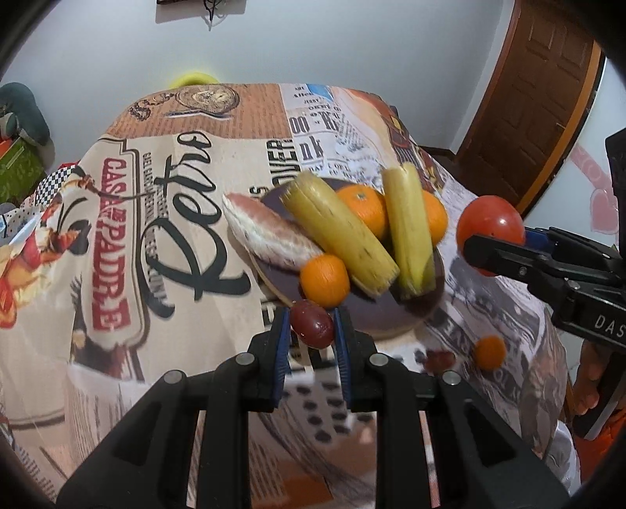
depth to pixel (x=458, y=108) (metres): 1.478
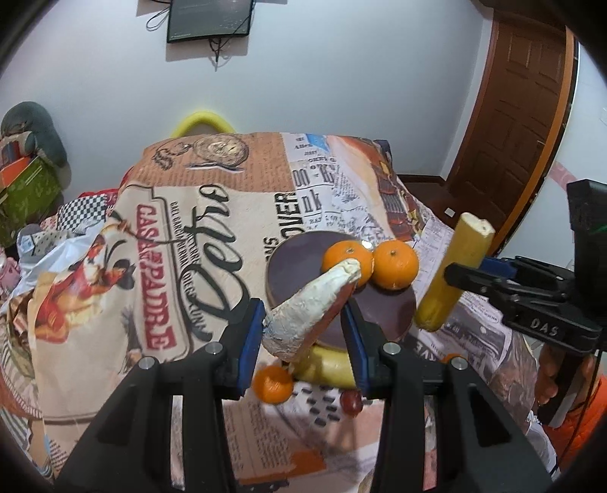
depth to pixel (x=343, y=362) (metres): 0.192
